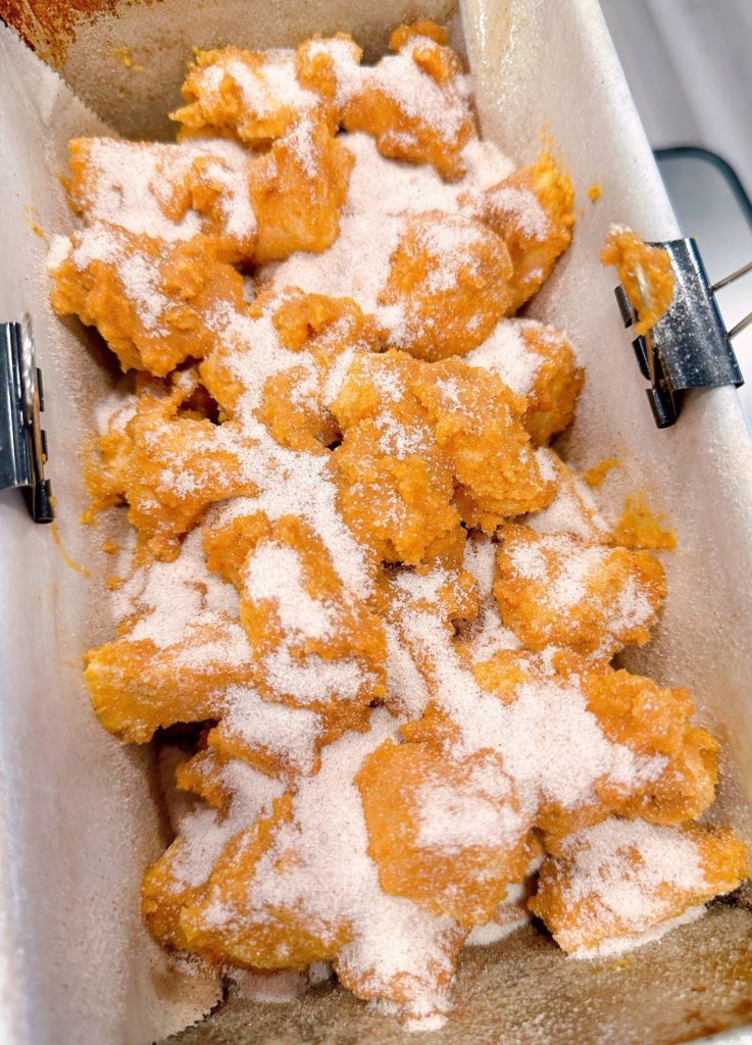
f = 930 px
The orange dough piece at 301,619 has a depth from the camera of 6 in.
